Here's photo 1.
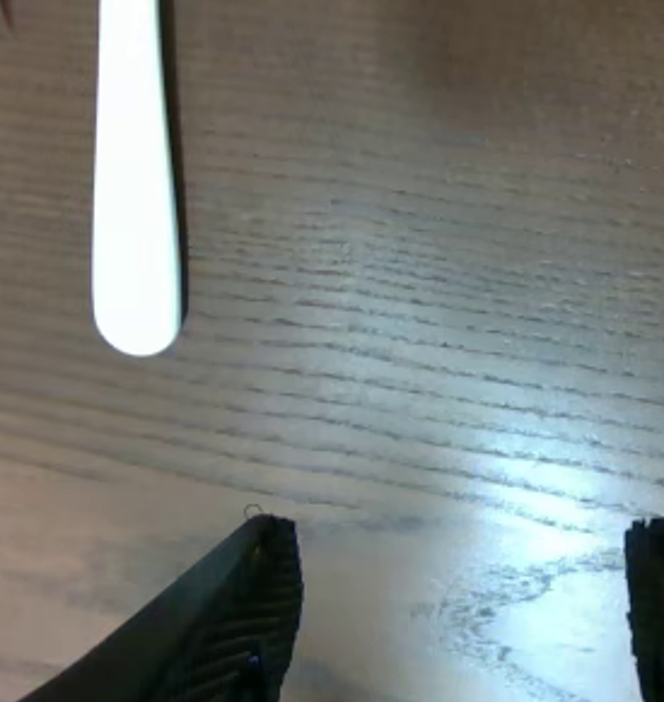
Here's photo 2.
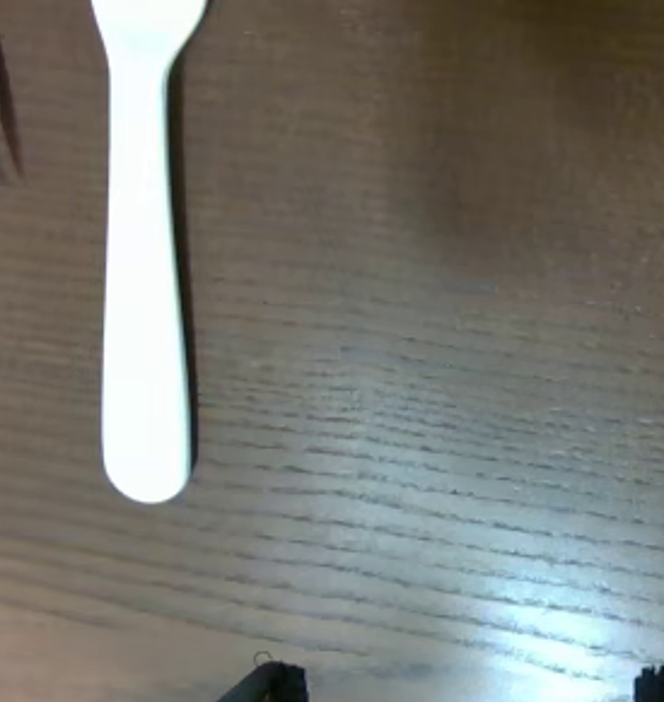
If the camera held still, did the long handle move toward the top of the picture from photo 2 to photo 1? yes
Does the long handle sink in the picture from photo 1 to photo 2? yes
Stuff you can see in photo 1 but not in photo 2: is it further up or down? down
